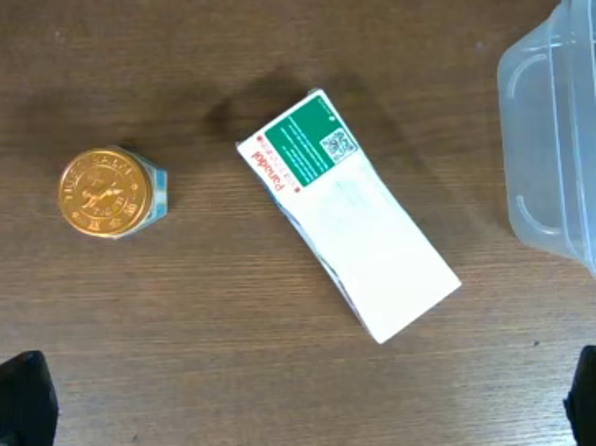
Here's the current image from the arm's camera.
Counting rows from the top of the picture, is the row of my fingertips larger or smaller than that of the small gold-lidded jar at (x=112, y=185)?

Larger.

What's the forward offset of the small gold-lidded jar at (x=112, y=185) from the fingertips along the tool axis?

13.9 cm.

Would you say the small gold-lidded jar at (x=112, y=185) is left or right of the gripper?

Left.

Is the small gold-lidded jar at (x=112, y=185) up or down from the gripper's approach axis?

Down.

